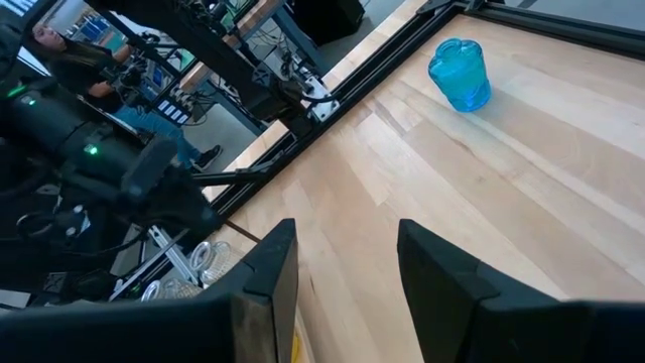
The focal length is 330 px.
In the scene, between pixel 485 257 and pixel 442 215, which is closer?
pixel 485 257

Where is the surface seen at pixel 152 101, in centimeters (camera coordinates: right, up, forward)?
(-105.0, 48.7, 201.4)

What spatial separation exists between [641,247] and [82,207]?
1.597ft

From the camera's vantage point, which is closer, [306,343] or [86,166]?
[86,166]

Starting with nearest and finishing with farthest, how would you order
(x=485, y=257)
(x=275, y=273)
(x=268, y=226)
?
(x=275, y=273) < (x=485, y=257) < (x=268, y=226)

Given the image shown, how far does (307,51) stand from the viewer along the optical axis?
2.07 metres

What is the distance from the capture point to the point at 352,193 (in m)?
0.54

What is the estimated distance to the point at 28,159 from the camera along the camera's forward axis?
0.877 feet

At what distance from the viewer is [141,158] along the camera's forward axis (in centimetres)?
26.0

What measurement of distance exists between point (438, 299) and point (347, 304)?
0.38 m

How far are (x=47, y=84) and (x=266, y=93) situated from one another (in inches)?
12.93

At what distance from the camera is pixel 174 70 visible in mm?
2034

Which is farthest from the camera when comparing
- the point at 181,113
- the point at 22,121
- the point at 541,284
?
the point at 181,113

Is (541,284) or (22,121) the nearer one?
(22,121)

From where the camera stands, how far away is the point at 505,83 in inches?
18.19

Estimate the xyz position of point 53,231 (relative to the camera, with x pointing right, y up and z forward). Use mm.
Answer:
(-226, -43, 272)

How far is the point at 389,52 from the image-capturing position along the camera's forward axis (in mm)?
684

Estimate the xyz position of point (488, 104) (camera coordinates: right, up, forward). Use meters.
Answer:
(0.237, 0.108, 0.462)

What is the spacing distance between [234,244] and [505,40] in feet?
1.98

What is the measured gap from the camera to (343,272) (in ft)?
1.51

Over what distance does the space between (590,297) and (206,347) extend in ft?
1.18

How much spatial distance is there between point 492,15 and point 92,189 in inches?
24.52

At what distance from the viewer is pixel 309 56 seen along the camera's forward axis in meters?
2.11
